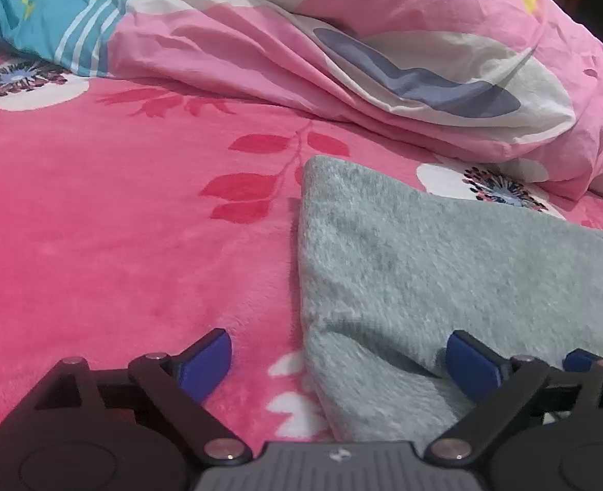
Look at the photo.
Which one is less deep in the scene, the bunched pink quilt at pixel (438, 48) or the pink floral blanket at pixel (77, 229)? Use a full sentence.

Depth-wise, of the bunched pink quilt at pixel (438, 48) and the pink floral blanket at pixel (77, 229), the nearer is the pink floral blanket.

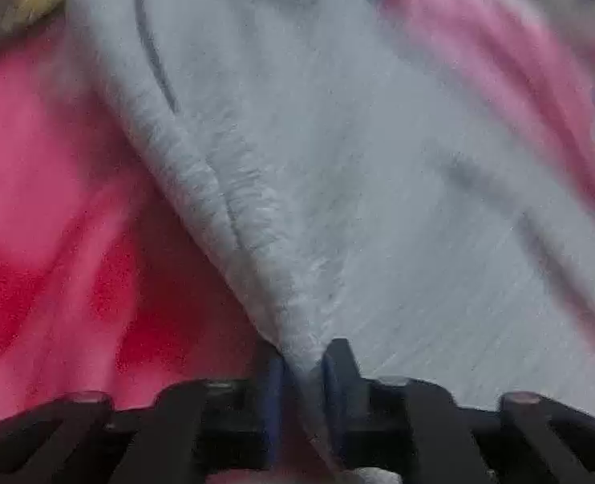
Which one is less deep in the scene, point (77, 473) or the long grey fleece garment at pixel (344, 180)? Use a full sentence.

Depth-wise, of point (77, 473) and the long grey fleece garment at pixel (344, 180), the nearer is point (77, 473).

